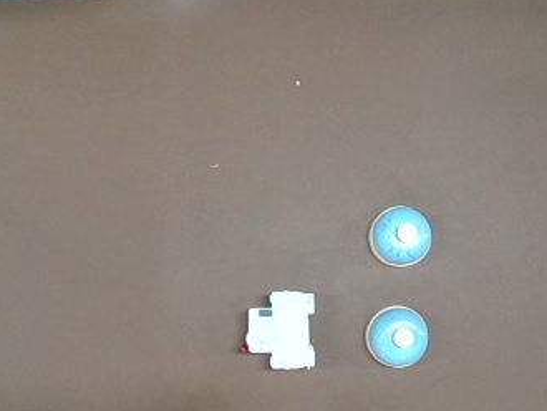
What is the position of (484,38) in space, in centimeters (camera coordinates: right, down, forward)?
(23.0, -18.0, 71.7)

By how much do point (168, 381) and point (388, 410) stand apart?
0.23 metres

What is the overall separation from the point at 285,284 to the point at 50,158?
11.34 inches

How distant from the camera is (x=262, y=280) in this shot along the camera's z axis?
2.221 ft

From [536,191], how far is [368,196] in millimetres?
179

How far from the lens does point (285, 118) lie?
0.70 meters

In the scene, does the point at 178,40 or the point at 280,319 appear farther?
the point at 178,40

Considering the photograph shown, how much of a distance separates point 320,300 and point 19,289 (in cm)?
32.1

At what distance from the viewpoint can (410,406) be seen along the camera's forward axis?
2.156ft

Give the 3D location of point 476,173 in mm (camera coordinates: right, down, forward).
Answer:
(217, -34, 695)

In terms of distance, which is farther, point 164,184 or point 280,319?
point 164,184

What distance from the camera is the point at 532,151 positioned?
69.8 centimetres

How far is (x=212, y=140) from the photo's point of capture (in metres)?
0.70

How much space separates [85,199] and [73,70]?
14.4cm

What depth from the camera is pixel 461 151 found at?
69.9 cm

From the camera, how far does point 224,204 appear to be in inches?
27.13

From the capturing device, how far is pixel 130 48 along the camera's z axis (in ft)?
2.34

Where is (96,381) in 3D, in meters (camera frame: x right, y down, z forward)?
(-0.186, 0.186, 0.658)

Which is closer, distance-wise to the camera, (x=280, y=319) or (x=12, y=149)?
(x=280, y=319)

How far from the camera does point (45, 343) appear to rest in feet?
2.18

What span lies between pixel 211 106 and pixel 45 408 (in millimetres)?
366
